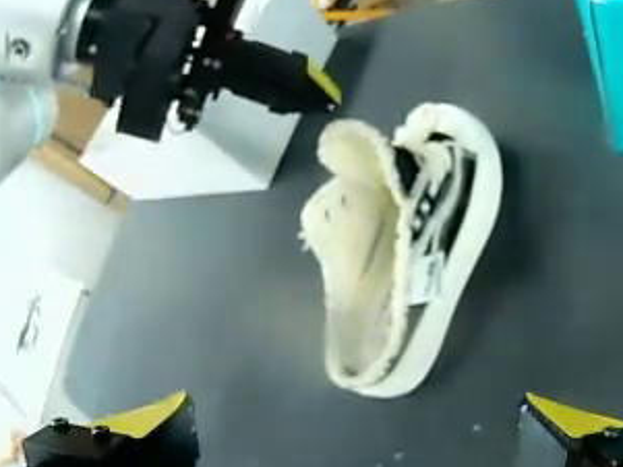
**Question:** Let me know the depth of the surface at (503, 131).
**Answer:** About 38.3 cm

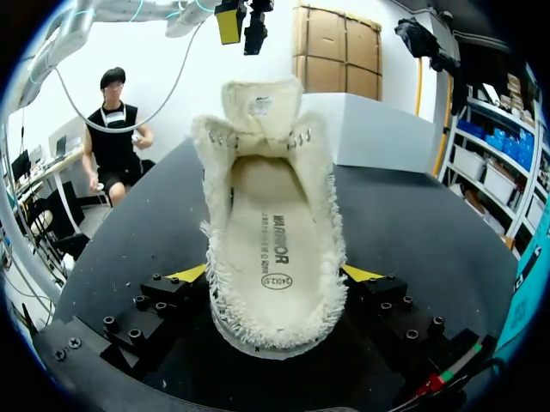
**Question:** Let me know the depth of the surface at (283, 65).
**Answer:** About 113.8 cm

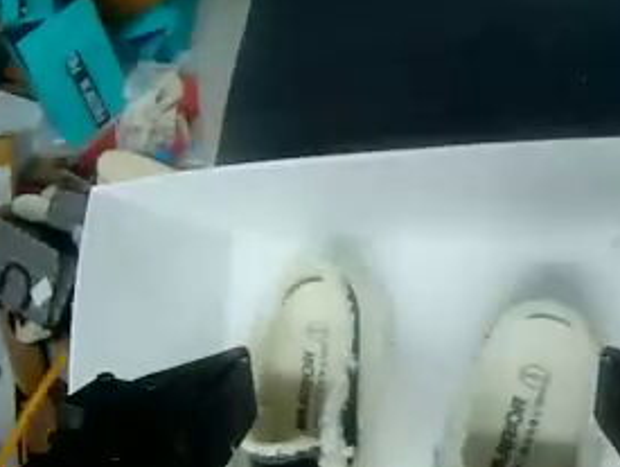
**Question:** Let me know the depth of the surface at (431, 368).
**Answer:** About 27.9 cm

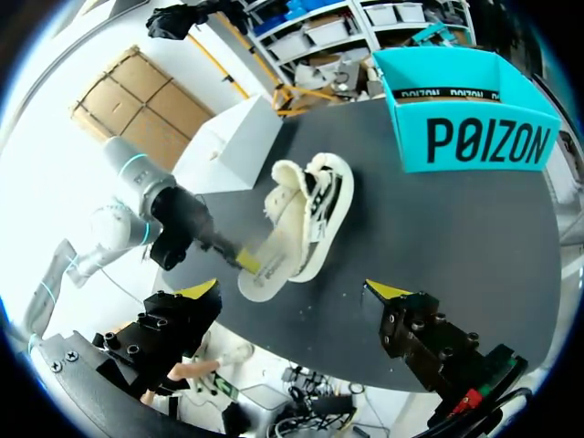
**Question:** Let me know the depth of the surface at (187, 129).
**Answer:** About 132.6 cm

